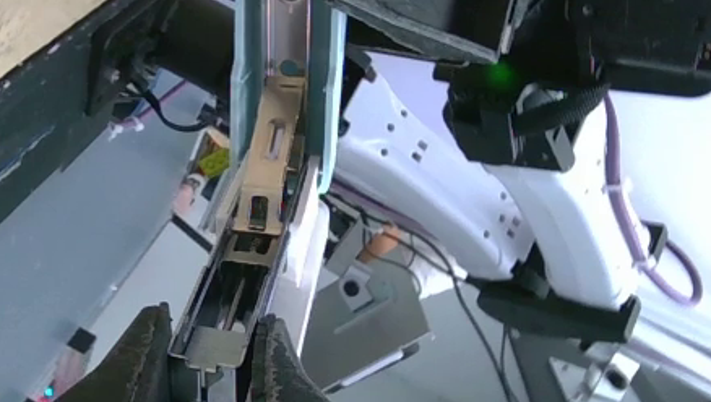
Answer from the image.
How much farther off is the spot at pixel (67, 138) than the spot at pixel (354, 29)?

19.4 centimetres farther.

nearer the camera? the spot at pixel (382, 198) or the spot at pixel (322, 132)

The spot at pixel (322, 132) is the nearer one.

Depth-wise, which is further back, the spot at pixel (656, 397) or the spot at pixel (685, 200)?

That would be the spot at pixel (656, 397).

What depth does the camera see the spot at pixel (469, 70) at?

Somewhere near 35.9 centimetres.

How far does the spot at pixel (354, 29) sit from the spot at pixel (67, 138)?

The distance is about 27.2 centimetres.

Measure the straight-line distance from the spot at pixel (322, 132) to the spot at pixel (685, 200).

Roughly 77.9 centimetres.

